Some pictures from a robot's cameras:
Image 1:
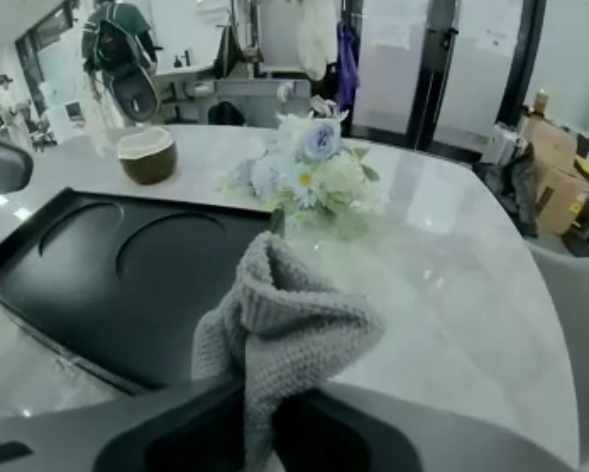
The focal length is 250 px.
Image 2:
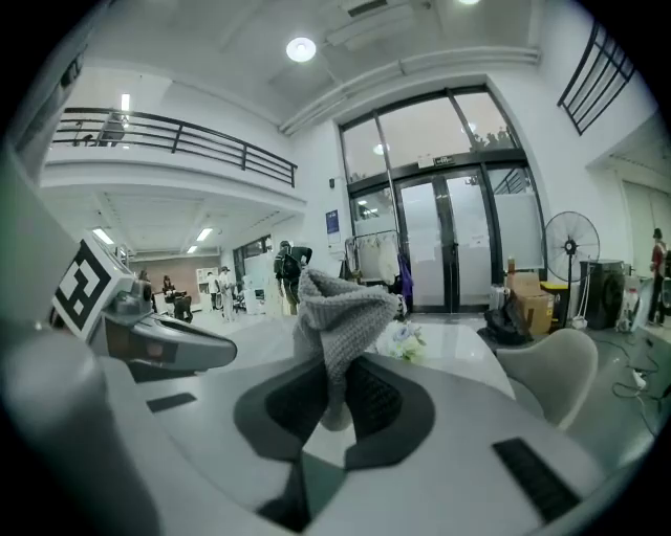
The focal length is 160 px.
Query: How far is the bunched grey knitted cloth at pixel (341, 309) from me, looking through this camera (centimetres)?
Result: 8.7 cm
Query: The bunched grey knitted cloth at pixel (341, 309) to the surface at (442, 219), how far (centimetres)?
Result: 301.3 cm
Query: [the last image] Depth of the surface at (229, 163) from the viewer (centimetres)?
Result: 205.1 cm
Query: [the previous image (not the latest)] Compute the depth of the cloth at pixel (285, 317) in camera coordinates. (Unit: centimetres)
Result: 8.4 cm
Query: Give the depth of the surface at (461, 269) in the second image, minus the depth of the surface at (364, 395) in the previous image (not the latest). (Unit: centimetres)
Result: 218.1 cm
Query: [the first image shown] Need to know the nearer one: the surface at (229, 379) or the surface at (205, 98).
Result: The surface at (229, 379)
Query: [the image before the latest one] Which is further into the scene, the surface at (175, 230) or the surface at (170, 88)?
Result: The surface at (170, 88)
